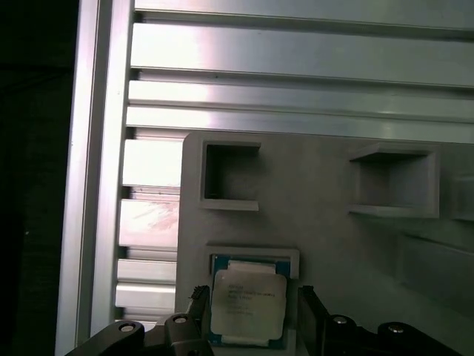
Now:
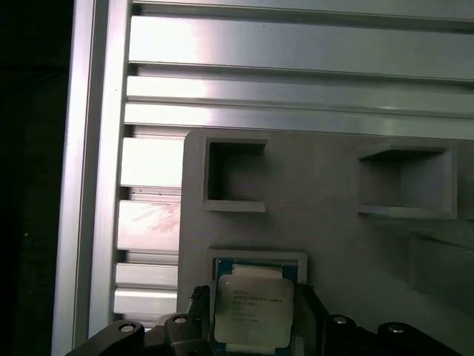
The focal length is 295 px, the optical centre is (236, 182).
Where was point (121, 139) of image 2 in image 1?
[123, 141]
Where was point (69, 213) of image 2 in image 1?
[73, 211]
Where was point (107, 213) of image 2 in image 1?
[109, 212]
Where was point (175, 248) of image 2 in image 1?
[174, 245]
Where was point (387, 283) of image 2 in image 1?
[376, 279]
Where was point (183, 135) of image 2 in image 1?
[182, 137]
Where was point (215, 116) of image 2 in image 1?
[212, 119]
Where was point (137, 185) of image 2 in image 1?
[138, 184]
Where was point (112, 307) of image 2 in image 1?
[114, 301]
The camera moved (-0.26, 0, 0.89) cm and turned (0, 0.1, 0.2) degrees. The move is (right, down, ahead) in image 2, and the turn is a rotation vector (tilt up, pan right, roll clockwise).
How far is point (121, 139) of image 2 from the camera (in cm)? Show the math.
In image 1: (123, 141)
Lens distortion: small
Without the rotation = (123, 141) rotated by (0, -0.1, -0.2) degrees = (122, 141)
Disparity in y = 141 - 139 = 2 px, too small to triangulate
Depth by eye ~ 18.7 cm
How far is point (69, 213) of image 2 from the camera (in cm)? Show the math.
In image 1: (73, 211)
Lens distortion: small
Without the rotation = (73, 211) rotated by (0, -0.1, -0.2) degrees = (72, 212)
Disparity in x = 72 - 69 = 3 px, too small to triangulate
Depth by eye ~ 18.4 cm
